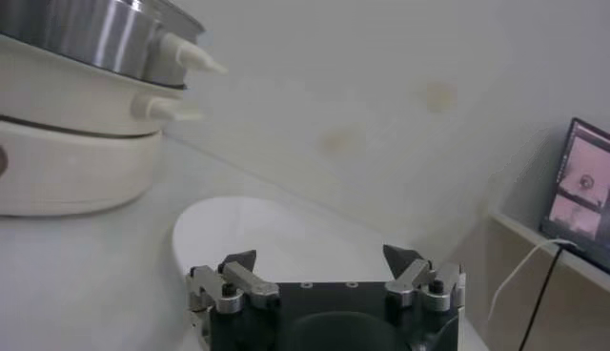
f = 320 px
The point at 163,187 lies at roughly 453 millimetres from the camera.
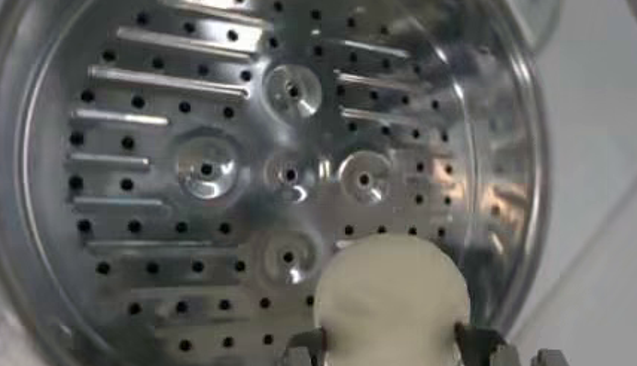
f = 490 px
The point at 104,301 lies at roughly 273 millimetres from the camera.
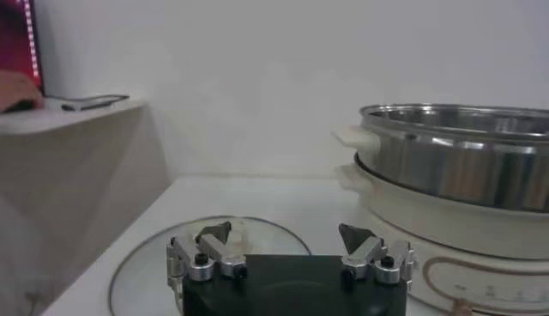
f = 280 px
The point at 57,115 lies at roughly 478 millimetres from the camera.
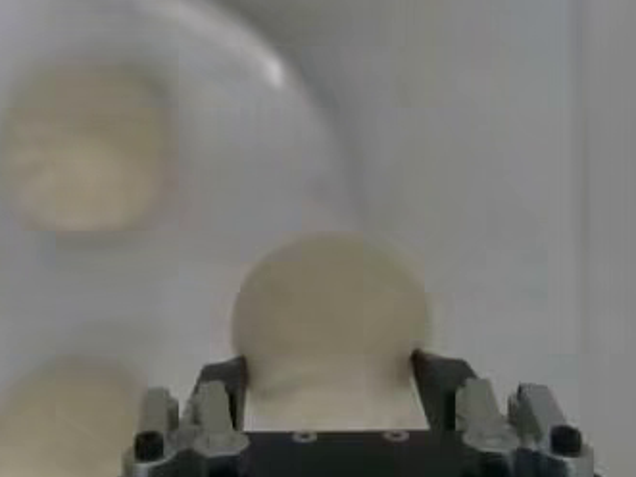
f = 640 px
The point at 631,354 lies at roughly 445 millimetres from the camera.
